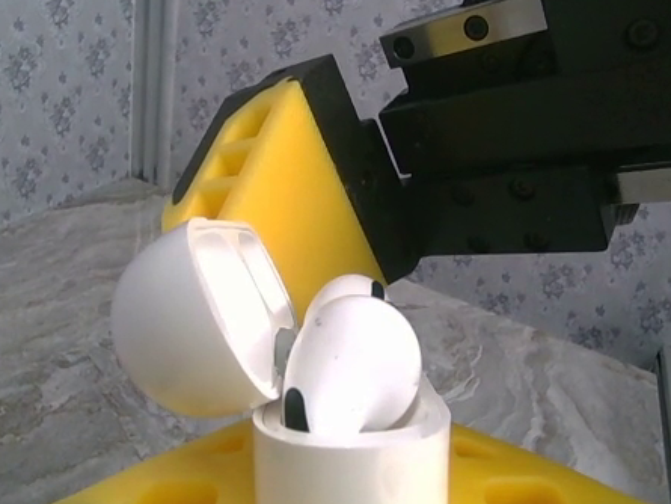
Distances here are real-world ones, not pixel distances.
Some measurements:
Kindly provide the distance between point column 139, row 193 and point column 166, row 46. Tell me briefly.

Just about 8.1 in.

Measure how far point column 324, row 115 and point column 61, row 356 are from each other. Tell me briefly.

Just about 17.6 in.

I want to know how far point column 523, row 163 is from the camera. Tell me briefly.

Roughly 5.5 in.

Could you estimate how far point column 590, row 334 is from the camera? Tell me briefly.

Maybe 28.5 in.

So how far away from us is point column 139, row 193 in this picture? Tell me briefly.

Somewhere near 31.2 in.

